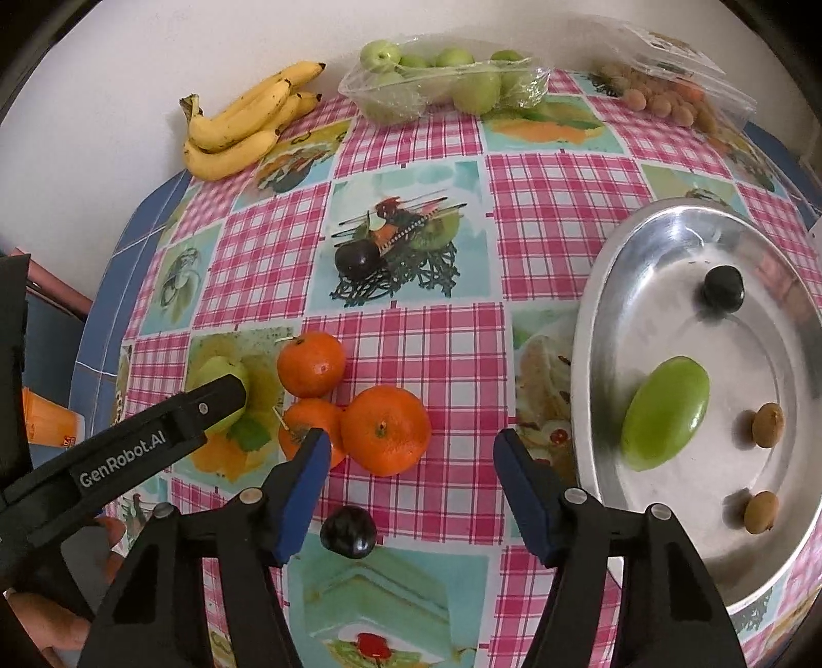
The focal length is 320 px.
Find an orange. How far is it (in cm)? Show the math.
Pixel: (386, 425)
Opposite edges: (350, 403), (422, 455)
Apparent size = √((422 − 350)² + (455 − 403)²) = 89 px
Real size ≈ 3.7 cm
Distance = focal length × real size ÷ apparent size = 320 × 3.7 ÷ 89 = 13.3 cm
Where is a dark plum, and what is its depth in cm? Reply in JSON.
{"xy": [349, 530], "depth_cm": 12.6}
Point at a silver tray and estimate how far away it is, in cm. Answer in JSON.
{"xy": [643, 314], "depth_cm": 13.4}
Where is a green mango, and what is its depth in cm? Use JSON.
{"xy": [669, 404], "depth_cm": 9.5}
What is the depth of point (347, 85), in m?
0.191
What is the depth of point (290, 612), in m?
0.133
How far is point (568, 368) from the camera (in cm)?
14.1
